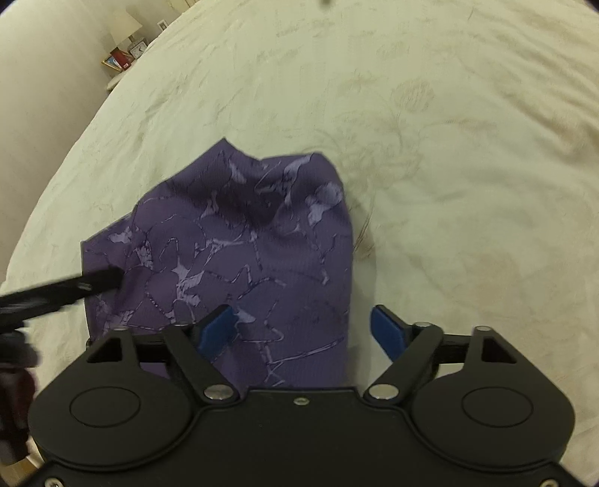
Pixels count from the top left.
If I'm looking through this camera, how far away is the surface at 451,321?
~146 millimetres
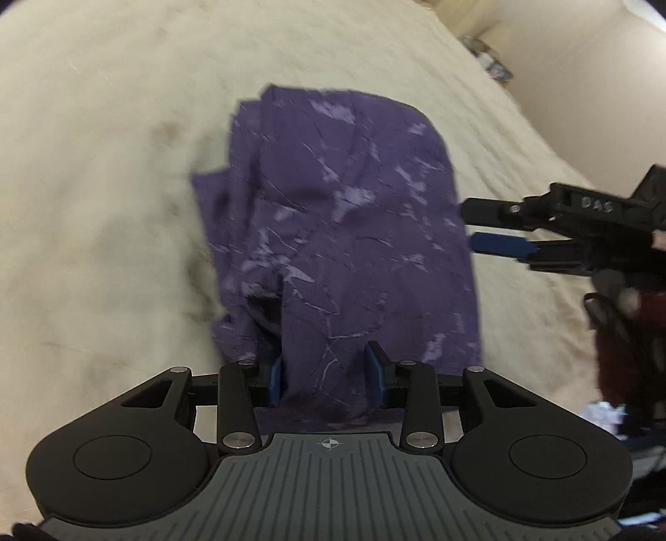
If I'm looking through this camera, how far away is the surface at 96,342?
~142 millimetres
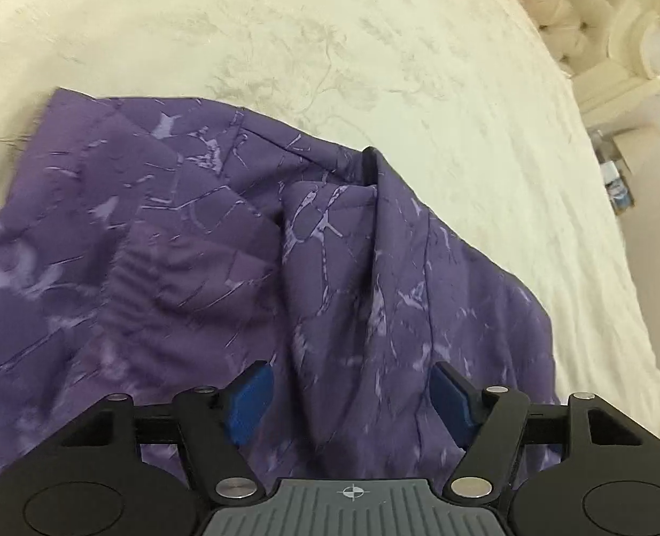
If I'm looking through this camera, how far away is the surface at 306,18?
~319 millimetres
